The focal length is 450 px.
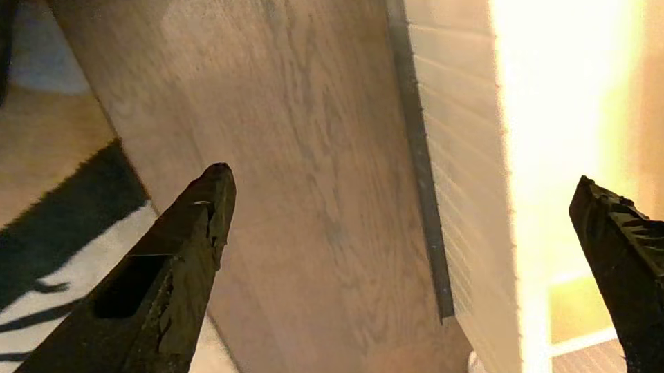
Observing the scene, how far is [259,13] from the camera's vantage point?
1.868ft

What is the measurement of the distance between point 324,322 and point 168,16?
50.8 cm

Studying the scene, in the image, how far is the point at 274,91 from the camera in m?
0.605

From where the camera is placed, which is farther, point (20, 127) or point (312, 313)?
point (312, 313)

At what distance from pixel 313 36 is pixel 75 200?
1.273 ft

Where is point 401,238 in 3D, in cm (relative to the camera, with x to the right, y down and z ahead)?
(11.2, 8.5, 70.3)

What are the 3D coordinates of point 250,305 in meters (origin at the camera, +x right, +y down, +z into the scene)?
(-0.130, 0.193, 0.715)

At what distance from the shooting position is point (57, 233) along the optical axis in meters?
0.634

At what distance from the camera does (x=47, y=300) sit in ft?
2.183

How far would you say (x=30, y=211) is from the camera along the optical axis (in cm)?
62.0

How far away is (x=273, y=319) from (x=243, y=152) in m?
0.286

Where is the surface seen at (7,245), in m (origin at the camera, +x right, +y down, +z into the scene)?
(-0.443, 0.082, 0.632)

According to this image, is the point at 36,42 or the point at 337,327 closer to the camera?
the point at 36,42

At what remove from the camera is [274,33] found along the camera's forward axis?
0.579 m

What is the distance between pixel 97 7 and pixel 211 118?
175 mm

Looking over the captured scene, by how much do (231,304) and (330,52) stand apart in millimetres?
414

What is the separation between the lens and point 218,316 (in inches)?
28.09

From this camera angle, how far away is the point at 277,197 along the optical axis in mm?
657

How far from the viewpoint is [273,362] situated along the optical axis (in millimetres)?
759

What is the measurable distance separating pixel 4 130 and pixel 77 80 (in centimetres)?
11.2

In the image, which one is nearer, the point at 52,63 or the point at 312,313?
the point at 52,63
